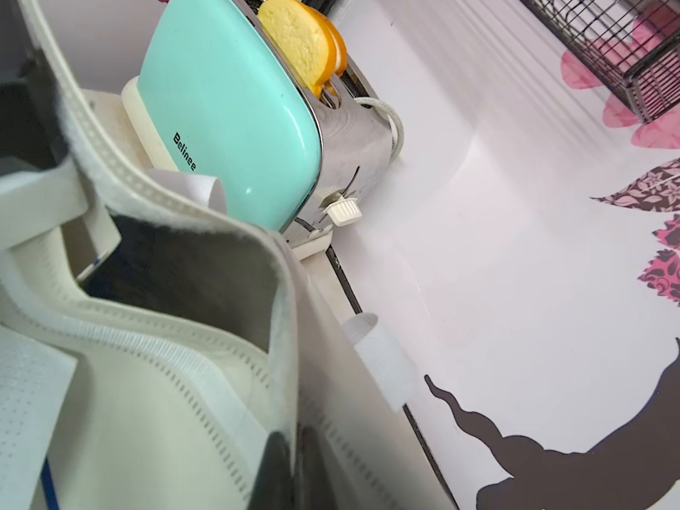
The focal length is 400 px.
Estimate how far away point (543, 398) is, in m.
0.402
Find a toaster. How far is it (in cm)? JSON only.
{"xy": [226, 116], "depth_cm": 37.3}
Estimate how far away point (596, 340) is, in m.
0.369
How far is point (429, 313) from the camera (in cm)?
48.8
